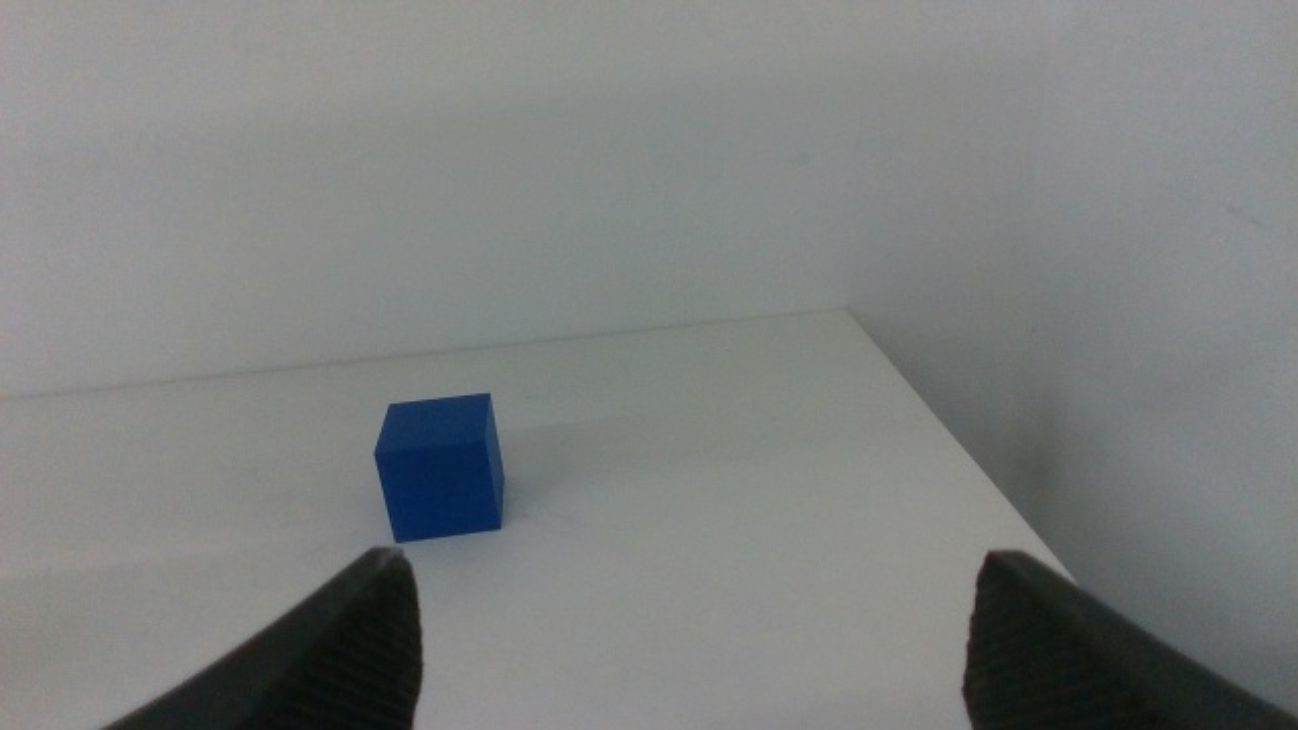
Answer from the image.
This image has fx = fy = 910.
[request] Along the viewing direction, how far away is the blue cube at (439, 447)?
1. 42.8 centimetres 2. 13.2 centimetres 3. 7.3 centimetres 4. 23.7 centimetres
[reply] 1
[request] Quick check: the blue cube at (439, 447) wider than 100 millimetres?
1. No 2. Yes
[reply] 1
